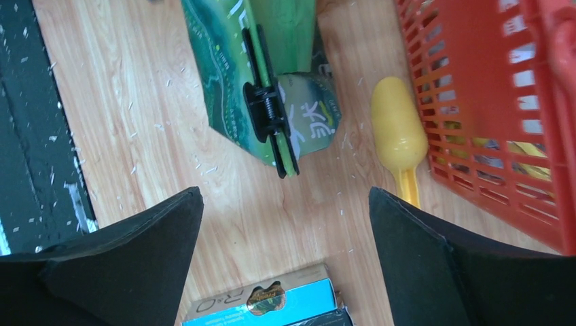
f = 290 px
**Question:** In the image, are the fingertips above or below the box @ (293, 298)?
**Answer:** above

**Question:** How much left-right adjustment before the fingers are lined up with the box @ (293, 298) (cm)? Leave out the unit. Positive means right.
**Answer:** +1.5

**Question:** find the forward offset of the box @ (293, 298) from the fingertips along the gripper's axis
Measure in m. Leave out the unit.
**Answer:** 0.014

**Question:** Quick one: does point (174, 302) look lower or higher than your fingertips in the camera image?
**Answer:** lower

